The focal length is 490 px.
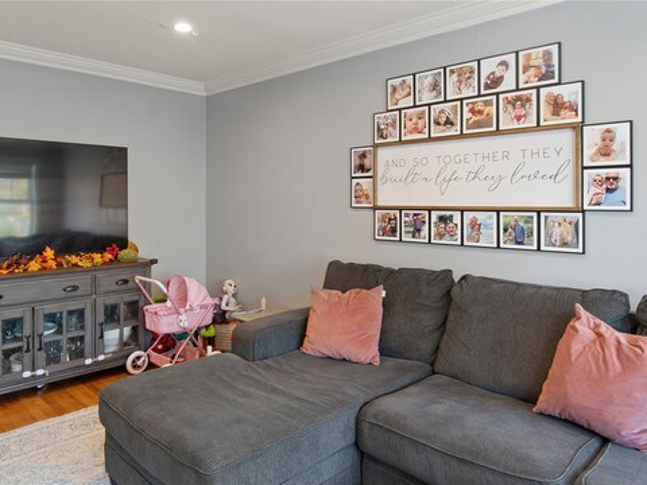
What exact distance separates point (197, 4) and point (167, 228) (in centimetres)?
224

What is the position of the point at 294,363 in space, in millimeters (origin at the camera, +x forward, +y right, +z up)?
(2673, -157, -652)

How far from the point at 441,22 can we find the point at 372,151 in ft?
2.92

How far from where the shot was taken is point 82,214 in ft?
12.8

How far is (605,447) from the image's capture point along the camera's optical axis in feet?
5.85

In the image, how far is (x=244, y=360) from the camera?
272 centimetres

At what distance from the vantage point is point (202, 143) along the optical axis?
4.77 m

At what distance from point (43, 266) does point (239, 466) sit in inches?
99.5

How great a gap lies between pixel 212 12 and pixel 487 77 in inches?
64.7

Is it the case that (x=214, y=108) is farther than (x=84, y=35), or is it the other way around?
(x=214, y=108)

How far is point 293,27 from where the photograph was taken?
3.15m

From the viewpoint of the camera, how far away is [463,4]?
9.05 feet

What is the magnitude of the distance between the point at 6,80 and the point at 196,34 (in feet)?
4.96

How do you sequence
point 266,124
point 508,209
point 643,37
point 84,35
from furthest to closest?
point 266,124
point 84,35
point 508,209
point 643,37

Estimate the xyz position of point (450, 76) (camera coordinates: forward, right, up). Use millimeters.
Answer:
(2956, 759, 992)

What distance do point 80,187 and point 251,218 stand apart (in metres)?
1.38

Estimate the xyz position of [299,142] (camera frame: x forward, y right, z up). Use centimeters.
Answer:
(387, -19, 79)

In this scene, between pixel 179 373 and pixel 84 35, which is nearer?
pixel 179 373

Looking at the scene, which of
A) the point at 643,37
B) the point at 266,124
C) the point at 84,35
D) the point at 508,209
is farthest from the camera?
the point at 266,124

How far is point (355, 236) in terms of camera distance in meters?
3.53

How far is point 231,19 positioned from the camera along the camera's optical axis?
3025 millimetres

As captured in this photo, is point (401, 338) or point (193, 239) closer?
point (401, 338)

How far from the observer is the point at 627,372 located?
5.97 ft
